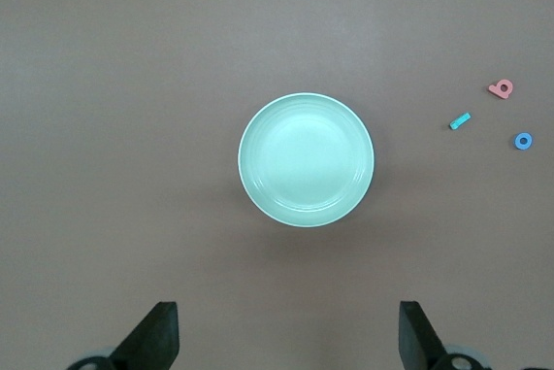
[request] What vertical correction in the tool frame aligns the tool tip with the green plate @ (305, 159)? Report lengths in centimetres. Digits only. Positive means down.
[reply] -4.0
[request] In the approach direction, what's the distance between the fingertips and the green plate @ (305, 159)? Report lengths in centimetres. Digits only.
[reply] 40.5
